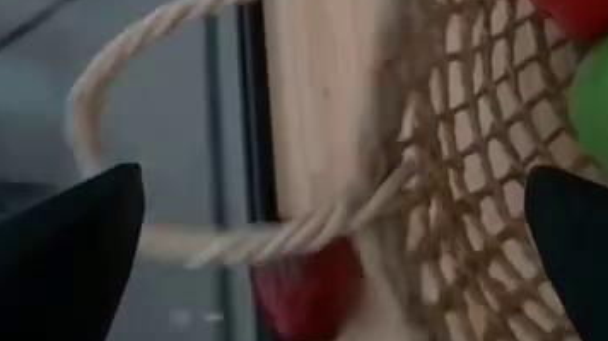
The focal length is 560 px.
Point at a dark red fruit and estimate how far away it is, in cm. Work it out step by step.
Pixel: (309, 287)
Opposite edges: (266, 315), (363, 281)
Span in the image = √((363 − 266)² + (315 − 281)²) = 103 px
Physical span ≈ 7.5 cm
Depth = focal length × physical span ÷ span in the image = 560 × 7.5 ÷ 103 = 40.8 cm
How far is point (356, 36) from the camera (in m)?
0.461
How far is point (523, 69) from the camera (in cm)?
33.0
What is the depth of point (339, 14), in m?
0.476
